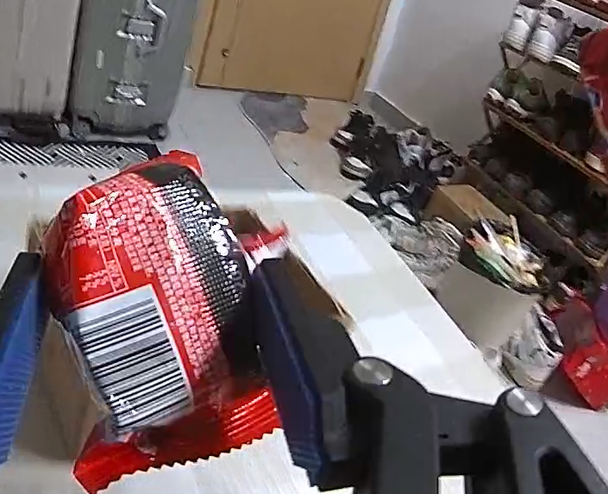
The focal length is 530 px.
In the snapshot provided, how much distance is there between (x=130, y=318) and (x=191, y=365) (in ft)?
0.058

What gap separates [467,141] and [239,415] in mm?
2983

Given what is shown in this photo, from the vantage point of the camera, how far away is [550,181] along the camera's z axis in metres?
2.180

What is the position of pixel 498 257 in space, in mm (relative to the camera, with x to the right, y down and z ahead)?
(584, 54, 1505)

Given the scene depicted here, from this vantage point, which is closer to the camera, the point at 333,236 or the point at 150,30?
the point at 333,236

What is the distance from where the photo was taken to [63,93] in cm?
170.1

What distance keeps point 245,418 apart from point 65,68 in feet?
6.072

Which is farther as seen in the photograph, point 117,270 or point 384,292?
point 384,292

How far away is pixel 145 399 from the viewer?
113 millimetres

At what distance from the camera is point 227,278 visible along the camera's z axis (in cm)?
12.5

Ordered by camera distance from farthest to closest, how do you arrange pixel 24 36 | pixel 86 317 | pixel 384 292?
pixel 24 36, pixel 384 292, pixel 86 317

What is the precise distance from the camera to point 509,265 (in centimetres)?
151.5

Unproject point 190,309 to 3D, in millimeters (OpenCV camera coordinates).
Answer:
(-25, 14, 119)

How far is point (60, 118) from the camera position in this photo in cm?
180.5

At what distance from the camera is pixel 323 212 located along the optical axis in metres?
0.909

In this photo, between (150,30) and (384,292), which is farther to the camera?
(150,30)

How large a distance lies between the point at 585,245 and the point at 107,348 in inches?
85.56

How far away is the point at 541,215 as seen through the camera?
6.919 ft

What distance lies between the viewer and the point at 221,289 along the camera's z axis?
0.123 meters

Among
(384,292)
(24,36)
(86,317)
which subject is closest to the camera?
(86,317)

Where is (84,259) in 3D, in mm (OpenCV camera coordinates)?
(-48, 4, 111)

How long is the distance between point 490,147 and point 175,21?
1.572m

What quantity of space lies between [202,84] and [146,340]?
8.742ft
